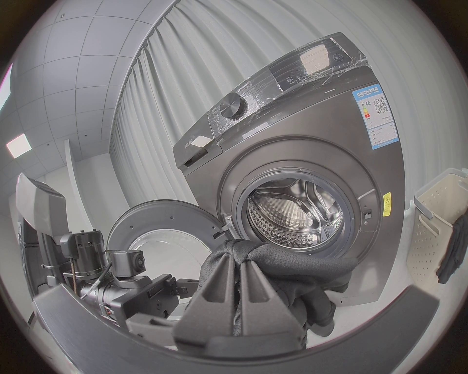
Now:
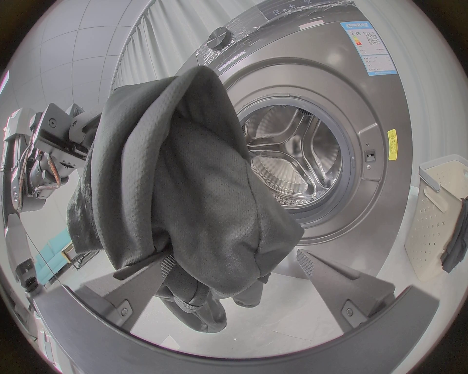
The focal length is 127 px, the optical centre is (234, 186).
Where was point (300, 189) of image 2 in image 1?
[305, 224]
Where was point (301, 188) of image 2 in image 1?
[306, 223]
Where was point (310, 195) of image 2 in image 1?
[316, 229]
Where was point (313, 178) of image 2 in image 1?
[317, 214]
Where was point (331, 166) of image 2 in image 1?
[332, 203]
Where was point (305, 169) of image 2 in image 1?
[309, 207]
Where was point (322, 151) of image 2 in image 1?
[323, 190]
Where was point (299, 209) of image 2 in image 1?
[308, 251]
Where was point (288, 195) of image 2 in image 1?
[295, 230]
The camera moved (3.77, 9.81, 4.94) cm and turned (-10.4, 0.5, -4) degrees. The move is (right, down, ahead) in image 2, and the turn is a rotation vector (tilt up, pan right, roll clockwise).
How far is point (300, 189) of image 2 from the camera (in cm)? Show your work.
Same point in image 1: (305, 224)
Lens distortion: too large to triangulate
Depth: about 55.2 cm
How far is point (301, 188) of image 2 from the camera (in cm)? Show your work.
Same point in image 1: (306, 223)
Lens distortion: too large to triangulate
Depth: about 54.9 cm
